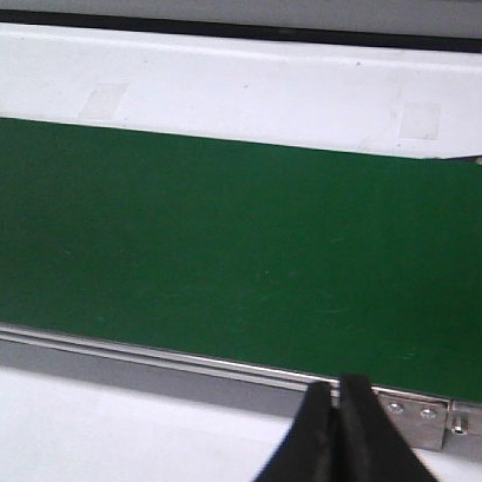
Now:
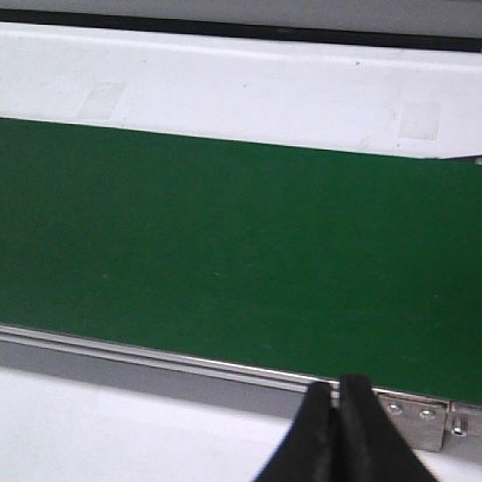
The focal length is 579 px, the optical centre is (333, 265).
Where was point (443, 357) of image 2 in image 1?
[444, 356]
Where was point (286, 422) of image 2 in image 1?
[287, 421]
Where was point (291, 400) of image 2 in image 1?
[294, 399]
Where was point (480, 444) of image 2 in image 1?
[480, 443]
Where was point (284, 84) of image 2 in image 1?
[285, 84]
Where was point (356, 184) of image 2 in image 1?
[357, 184]
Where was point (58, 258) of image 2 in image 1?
[60, 258]
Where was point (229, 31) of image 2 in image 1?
[229, 31]
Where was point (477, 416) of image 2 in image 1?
[478, 415]
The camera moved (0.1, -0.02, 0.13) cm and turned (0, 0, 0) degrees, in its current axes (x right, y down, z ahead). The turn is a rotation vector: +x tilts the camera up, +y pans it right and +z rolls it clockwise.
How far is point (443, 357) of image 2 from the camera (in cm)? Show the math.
In image 1: (444, 356)
Lens distortion: small
Without the rotation = (444, 356) rotated by (0, 0, 0) degrees = (444, 356)
Parallax in x = 444 - 443 = 1 px, too small to triangulate
Depth by eye ≈ 27.7 cm
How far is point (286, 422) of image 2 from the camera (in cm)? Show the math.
In image 1: (287, 421)
Lens distortion: small
Without the rotation = (287, 421) rotated by (0, 0, 0) degrees = (287, 421)
Parallax in x = 287 - 286 = 1 px, too small to triangulate
Depth by eye ≈ 34.0 cm
